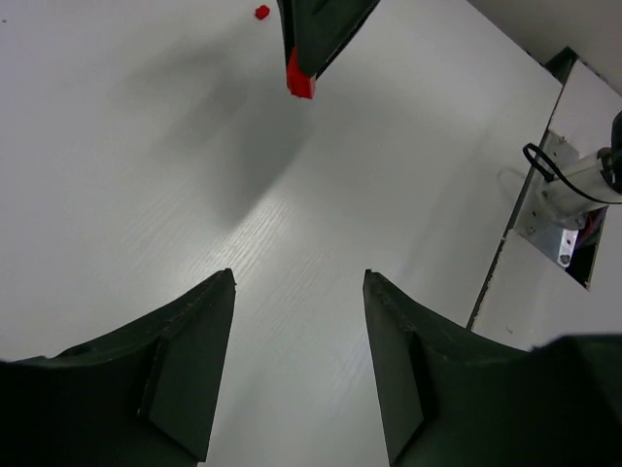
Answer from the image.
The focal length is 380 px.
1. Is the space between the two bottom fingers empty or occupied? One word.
Empty
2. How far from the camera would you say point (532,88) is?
58.7 centimeters
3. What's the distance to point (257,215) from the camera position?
36.5 centimeters
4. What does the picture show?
A wrist camera view of a white surface with dark gripper fingers at the bottom, a dark gripper-like part near a small red block at the top, and a metal fixture with a black cable on the right.
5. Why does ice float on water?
Ice floats because it is less dense than liquid water.
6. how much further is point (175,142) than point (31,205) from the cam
5.8 centimeters
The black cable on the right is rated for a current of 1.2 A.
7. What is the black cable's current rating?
1.2 A
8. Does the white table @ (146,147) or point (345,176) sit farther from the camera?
point (345,176)
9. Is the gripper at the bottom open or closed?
The gripper is open.
